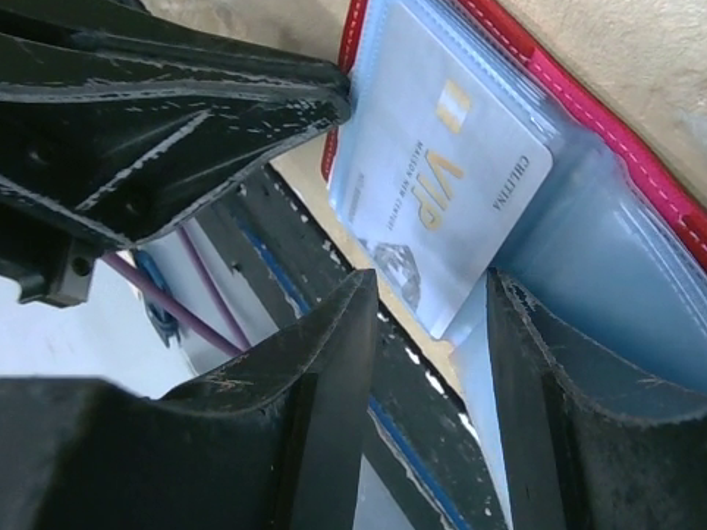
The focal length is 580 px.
The separation between the fingertips and the silvery-grey credit card at (440, 168) measures 3 cm.
